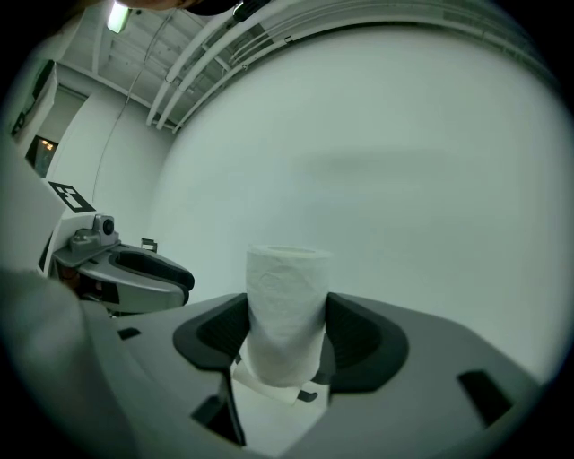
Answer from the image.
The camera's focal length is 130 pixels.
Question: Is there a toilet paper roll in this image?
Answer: Yes.

